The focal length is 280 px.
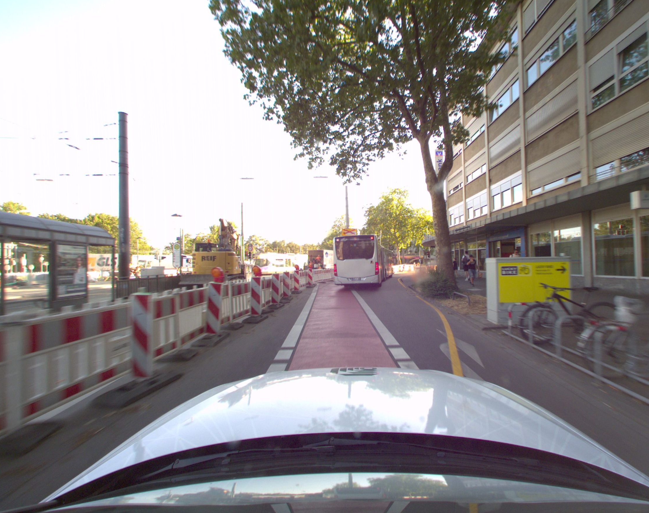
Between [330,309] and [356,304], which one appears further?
[356,304]

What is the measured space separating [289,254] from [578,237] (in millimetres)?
39755

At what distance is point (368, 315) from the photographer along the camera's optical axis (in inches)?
321

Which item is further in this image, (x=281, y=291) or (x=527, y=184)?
(x=527, y=184)

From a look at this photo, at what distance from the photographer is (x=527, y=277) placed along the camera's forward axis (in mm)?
6096

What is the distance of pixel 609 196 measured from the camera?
8093mm

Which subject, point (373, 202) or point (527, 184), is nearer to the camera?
point (527, 184)

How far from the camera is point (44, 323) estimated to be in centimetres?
296

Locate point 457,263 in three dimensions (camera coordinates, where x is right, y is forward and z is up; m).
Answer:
(10.31, 20.92, -0.58)

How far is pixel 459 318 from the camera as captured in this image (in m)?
7.32

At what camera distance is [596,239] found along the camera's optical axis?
33.0ft

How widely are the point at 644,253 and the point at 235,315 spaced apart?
12913 millimetres

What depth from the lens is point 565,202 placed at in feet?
29.4

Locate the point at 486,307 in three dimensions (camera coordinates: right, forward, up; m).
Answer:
(3.98, 6.57, -1.23)

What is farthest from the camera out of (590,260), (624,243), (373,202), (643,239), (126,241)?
(373,202)

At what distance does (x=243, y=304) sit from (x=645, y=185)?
1136 centimetres

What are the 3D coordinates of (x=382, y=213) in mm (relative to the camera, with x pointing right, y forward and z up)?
(9397, 44639, 6667)

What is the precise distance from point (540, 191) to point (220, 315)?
15.3m

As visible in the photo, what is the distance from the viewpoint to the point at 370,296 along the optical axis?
1267 cm

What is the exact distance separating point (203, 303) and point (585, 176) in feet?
46.2

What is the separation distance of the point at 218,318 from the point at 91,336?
257 cm

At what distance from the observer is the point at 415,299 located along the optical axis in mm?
11139

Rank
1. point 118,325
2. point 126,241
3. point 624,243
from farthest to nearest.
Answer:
point 126,241
point 624,243
point 118,325
